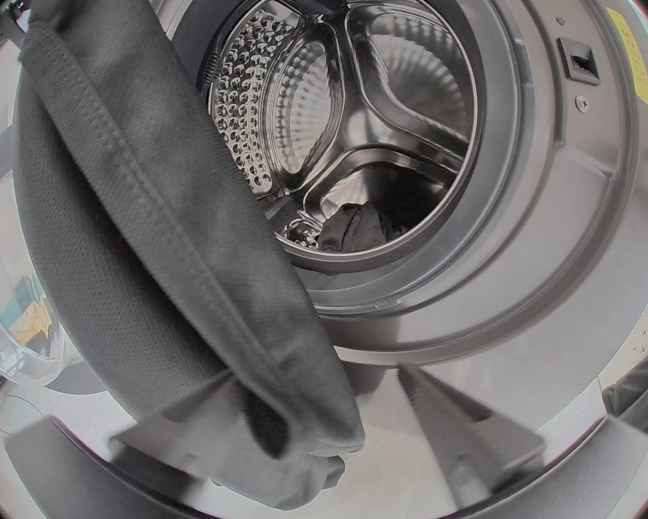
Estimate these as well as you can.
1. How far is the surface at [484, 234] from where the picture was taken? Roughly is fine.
About 3 inches.
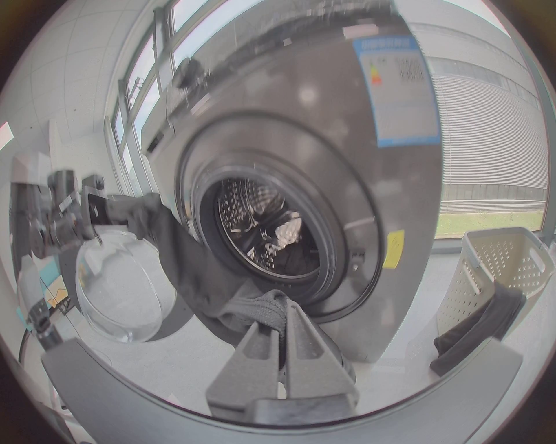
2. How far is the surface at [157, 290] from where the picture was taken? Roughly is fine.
About 11 inches.
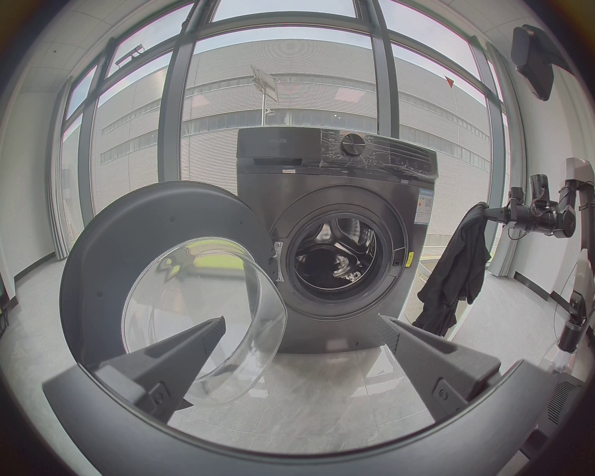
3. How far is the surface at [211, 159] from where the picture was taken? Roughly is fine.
About 38 inches.
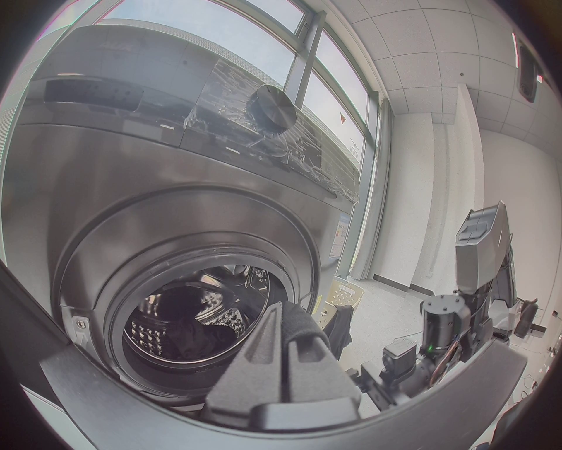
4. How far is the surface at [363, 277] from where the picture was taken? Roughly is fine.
About 75 inches.
